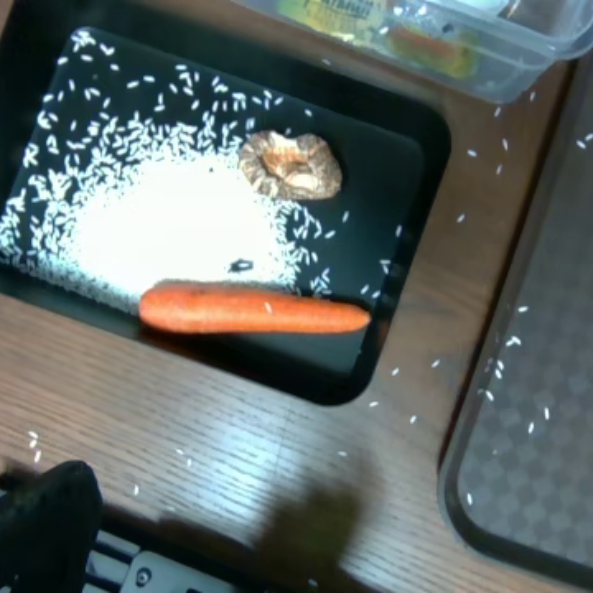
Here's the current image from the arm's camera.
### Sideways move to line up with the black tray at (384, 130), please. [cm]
right 2.0

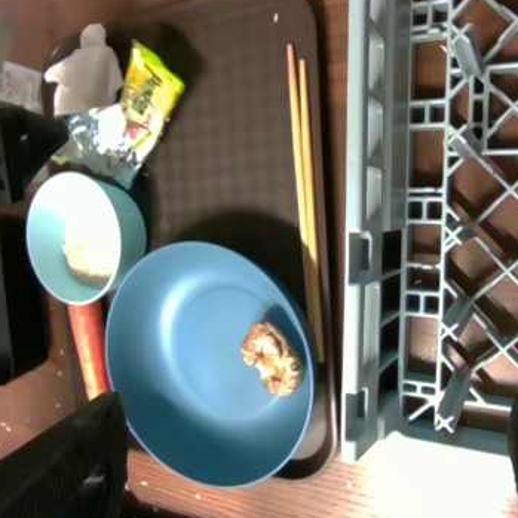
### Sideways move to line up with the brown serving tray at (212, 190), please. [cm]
left 9.8

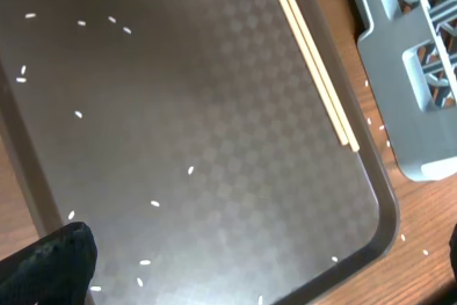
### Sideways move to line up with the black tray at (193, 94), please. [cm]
left 7.4

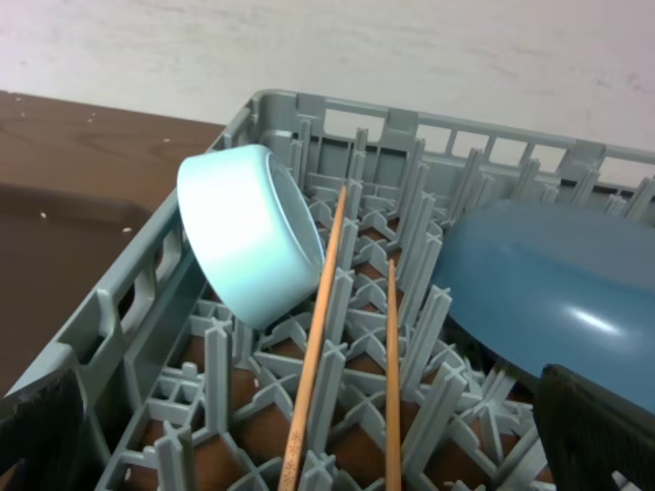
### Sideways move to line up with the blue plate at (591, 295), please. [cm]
right 14.1

